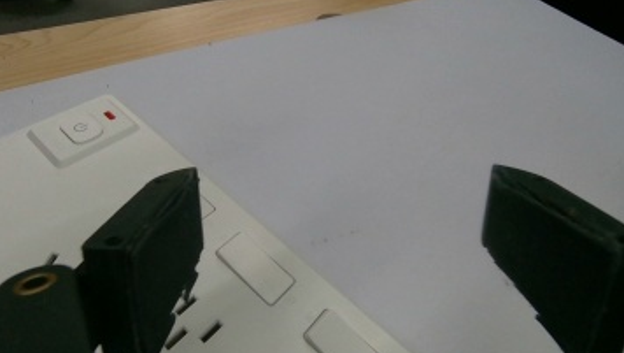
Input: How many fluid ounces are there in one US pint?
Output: There are 16 US fluid ounces in one US pint.
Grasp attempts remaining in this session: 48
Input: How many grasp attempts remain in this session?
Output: 48 grasp attempts
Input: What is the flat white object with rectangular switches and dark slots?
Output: It is a power strip.
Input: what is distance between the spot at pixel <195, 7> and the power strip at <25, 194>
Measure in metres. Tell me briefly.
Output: Estimated: 0.258 metres.
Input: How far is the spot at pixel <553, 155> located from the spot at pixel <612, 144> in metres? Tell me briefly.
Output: Around 0.060 metres.
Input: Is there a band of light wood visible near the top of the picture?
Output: Yes, there is.
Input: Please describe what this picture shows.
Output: A white power strip lies on a pale grey surface between two dark gripper fingers, with a light wooden band along the top left.
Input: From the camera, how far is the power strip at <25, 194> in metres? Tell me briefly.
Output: Around 0.144 metres.
